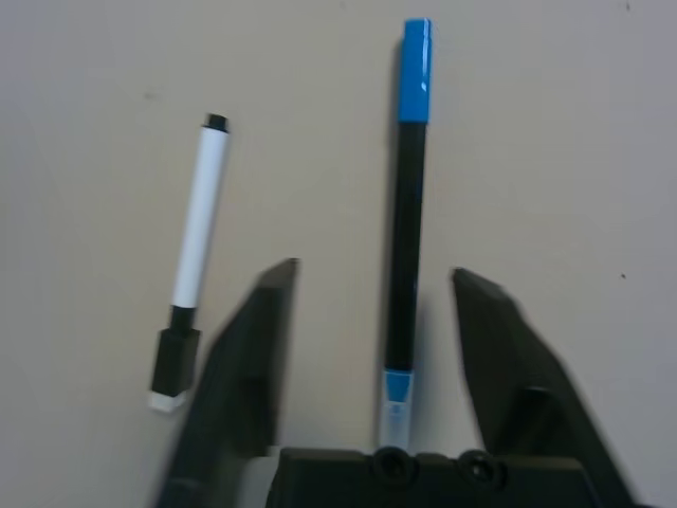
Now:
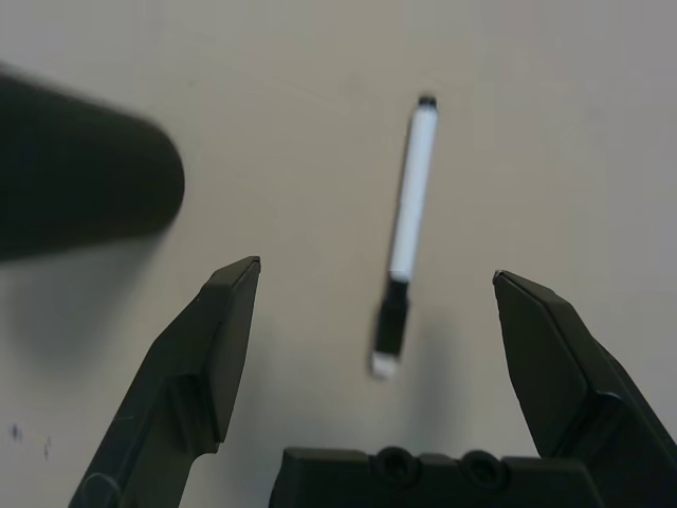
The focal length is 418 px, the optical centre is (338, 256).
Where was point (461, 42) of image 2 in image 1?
[253, 60]
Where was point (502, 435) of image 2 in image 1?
hidden
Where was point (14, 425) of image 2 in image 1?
out of view
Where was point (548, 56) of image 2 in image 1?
[335, 83]
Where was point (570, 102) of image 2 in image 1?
[355, 133]
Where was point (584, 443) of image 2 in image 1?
on the gripper
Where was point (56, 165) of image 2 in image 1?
out of view
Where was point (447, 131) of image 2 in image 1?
[236, 153]
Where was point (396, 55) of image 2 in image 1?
[188, 66]
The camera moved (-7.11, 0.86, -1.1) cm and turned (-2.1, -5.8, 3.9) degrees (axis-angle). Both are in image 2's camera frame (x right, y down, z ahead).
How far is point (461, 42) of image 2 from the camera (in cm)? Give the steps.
Same point in image 1: (253, 60)
Lens distortion: small
Without the rotation = (253, 60) rotated by (2.1, 5.8, -3.9) degrees = (282, 49)
Parallax in x = 282 - 461 = -179 px
Pixels from centre = 282 - 338 = -56 px
Depth = (focal length × move right - pixels from centre × move ahead) / parallax = (418 × (-7.11) - (-56) × (-1.1)) / (-179) = (-2971.98 - 61.6) / (-179) = -3033.58 / (-179) = 16.9 cm
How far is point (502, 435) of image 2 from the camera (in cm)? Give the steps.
Same point in image 1: hidden, so can't triangulate
Estimated depth ≈ 18.0 cm
